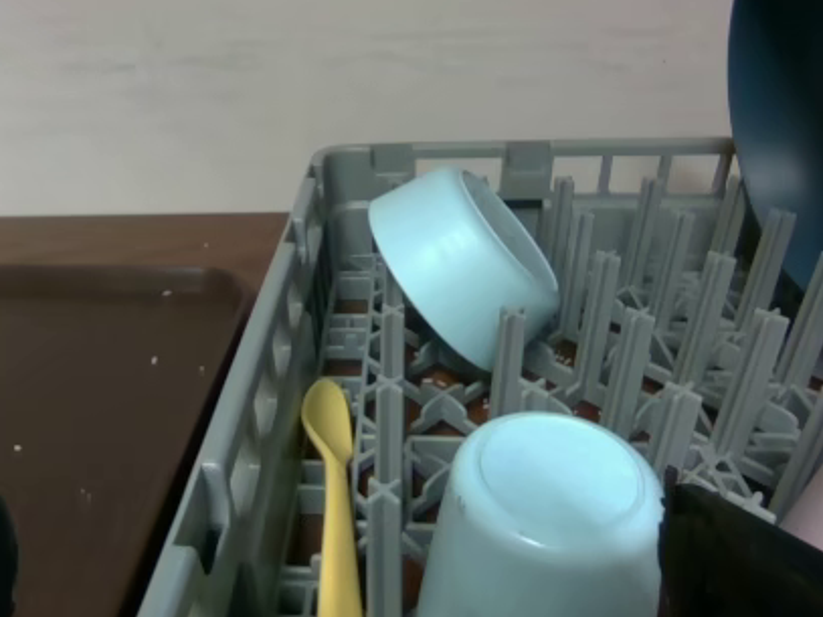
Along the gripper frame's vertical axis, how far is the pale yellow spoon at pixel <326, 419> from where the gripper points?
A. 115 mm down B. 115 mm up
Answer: A.
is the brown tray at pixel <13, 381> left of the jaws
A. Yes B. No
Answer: A.
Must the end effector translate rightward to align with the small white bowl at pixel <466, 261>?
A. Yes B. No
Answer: A.
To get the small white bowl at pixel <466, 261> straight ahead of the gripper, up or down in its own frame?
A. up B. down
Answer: B.
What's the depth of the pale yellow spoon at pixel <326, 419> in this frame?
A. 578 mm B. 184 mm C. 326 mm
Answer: C.
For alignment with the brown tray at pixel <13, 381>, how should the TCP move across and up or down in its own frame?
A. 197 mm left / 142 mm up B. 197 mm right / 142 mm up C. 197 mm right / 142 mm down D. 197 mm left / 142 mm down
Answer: D.
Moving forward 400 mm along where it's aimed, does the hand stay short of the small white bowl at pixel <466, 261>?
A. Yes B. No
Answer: B.
